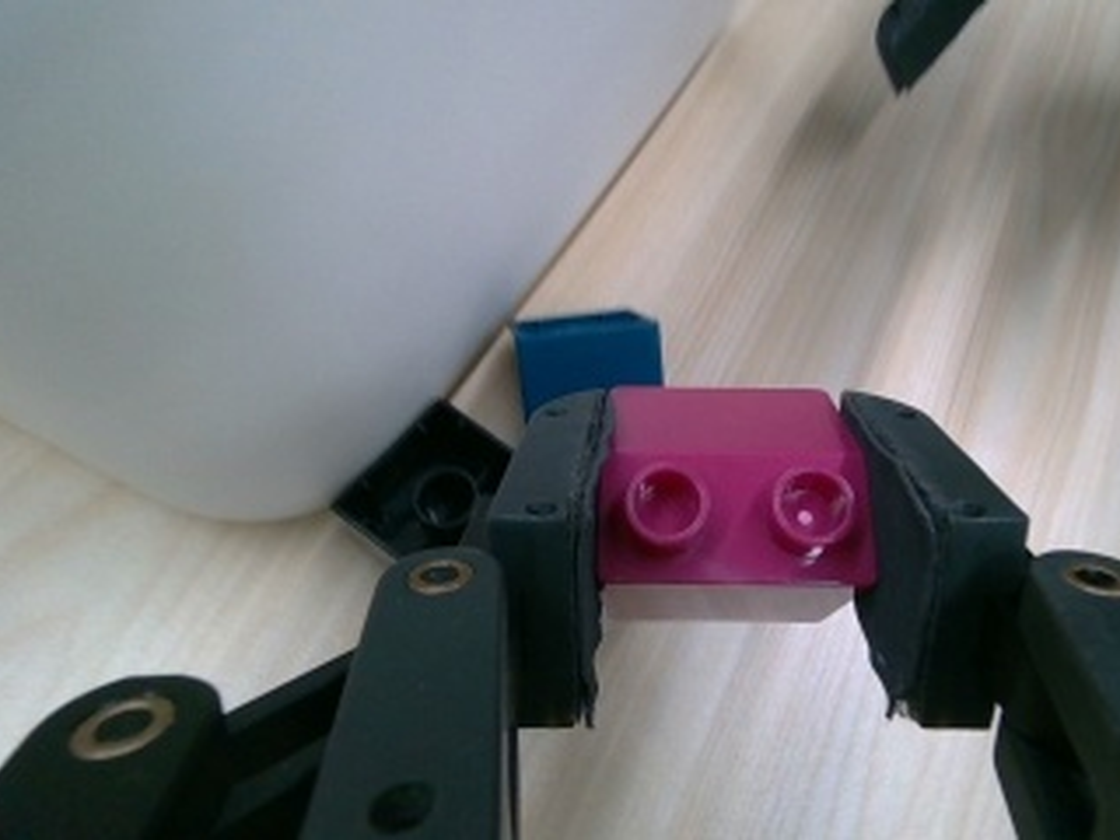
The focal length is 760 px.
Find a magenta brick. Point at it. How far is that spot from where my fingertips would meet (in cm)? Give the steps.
Where the fingertips would meet: at (726, 470), depth ~ 11.4 cm
Magenta brick: at (736, 519), depth ~ 8.8 cm
Ahead = object depth - fingertip depth = 8.8 - 11.4 = -2.6 cm
Right of the fingertips ~ -0.1 cm
Down from the fingertips ~ 0.4 cm
Straight-line distance = sqrt(ahead**2 + right**2 + down**2) = sqrt((-2.6)**2 + (-0.1)**2 + 0.4**2) = 2.6 cm
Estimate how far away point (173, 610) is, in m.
0.16
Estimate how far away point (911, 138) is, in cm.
25.5
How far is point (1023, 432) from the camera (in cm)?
20.2
